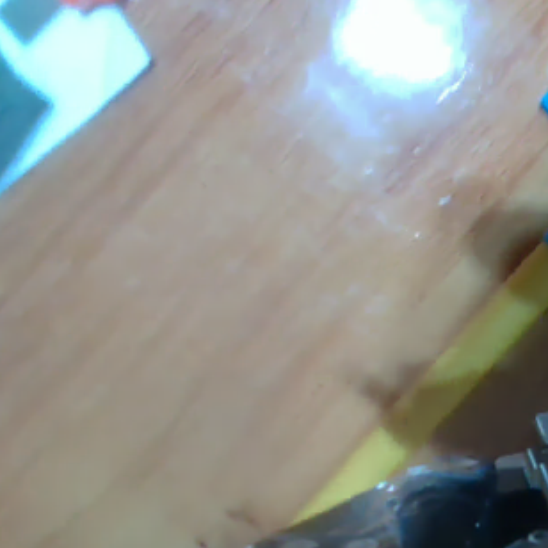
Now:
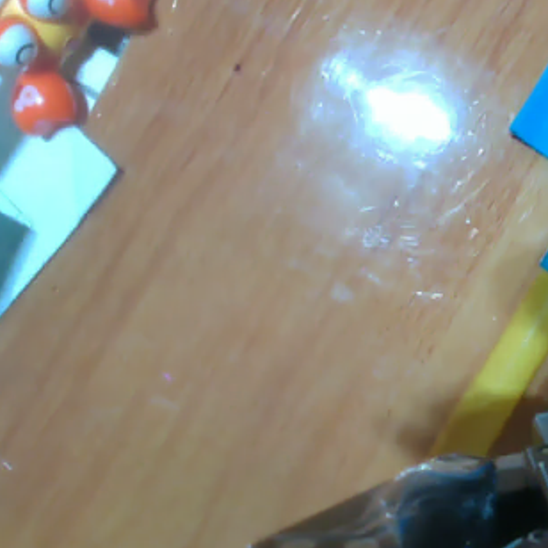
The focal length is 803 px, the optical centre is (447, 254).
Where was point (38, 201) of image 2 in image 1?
[64, 77]
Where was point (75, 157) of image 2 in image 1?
[110, 38]
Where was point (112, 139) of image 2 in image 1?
[151, 28]
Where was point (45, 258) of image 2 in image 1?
[62, 136]
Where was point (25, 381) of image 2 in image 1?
[23, 252]
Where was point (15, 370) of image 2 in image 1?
[14, 240]
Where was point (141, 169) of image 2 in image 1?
[174, 65]
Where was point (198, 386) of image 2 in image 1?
[194, 288]
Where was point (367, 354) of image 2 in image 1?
[362, 289]
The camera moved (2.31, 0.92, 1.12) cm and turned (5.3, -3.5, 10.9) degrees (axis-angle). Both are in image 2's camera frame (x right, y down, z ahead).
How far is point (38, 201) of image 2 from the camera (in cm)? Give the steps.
Same point in image 1: (64, 77)
Lens distortion: small
Without the rotation = (64, 77) rotated by (-5.3, 3.5, -10.9) degrees = (108, 225)
Parallax in x = 108 - 38 = 70 px
Pixels from centre = 108 - 447 = -339 px
Depth = (focal length × move right - pixels from centre × move ahead) / parallax = (803 × 2.31 - (-339) × 1.12) / 70 = (1854.93 - (-379.68)) / 70 = 2234.61 / 70 = 31.9 cm
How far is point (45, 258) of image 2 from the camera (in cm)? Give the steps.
Same point in image 1: (62, 136)
Lens distortion: small
Without the rotation = (62, 136) rotated by (-5.3, 3.5, -10.9) degrees = (114, 281)
Parallax in x = 114 - 45 = 69 px
Pixels from centre = 114 - 447 = -333 px
Depth = (focal length × move right - pixels from centre × move ahead) / parallax = (803 × 2.31 - (-333) × 1.12) / 69 = (1854.93 - (-372.96)) / 69 = 2227.89 / 69 = 32.3 cm
